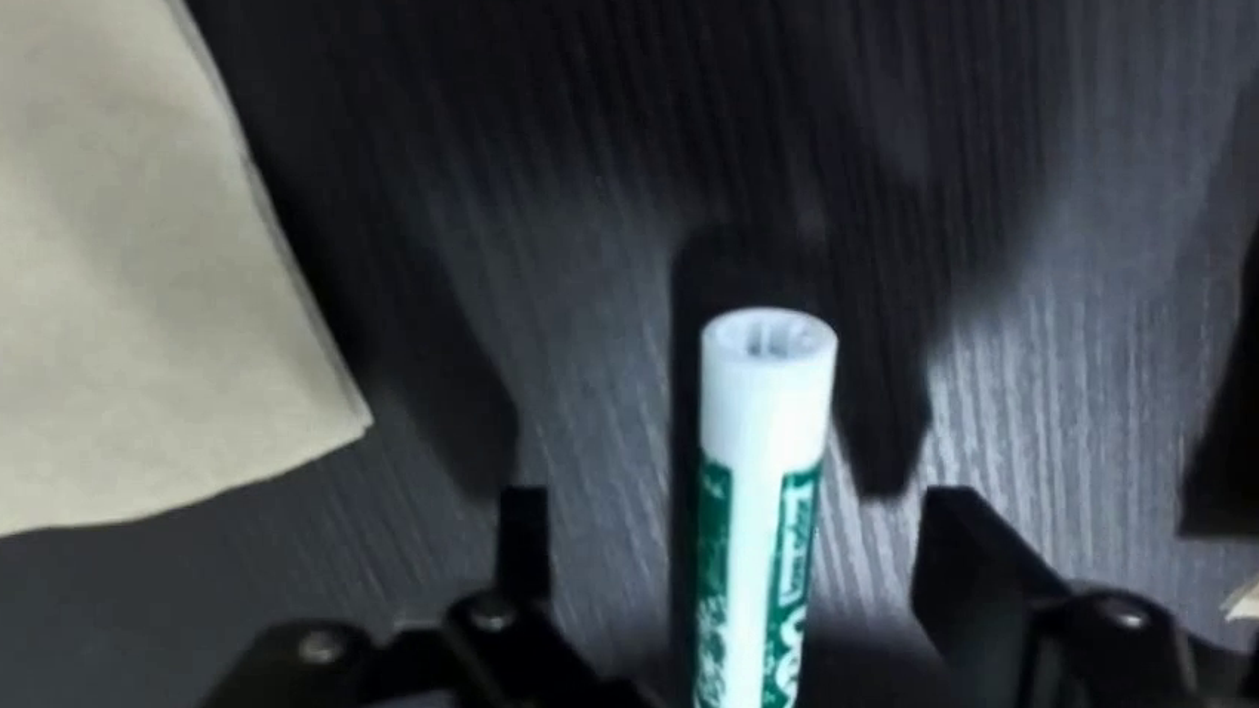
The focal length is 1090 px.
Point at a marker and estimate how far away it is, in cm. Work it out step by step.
Pixel: (763, 528)
Opposite edges: (692, 544), (812, 550)
Size in the image = sqrt((812 - 692)^2 + (550 - 544)^2) = 120 px
Actual size ≈ 1.7 cm
Distance from the camera = focal length * actual size / size in the image = 1090 * 1.7 / 120 = 15.4 cm
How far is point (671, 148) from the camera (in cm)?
14.4
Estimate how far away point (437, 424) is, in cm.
16.6
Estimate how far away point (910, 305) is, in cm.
15.6
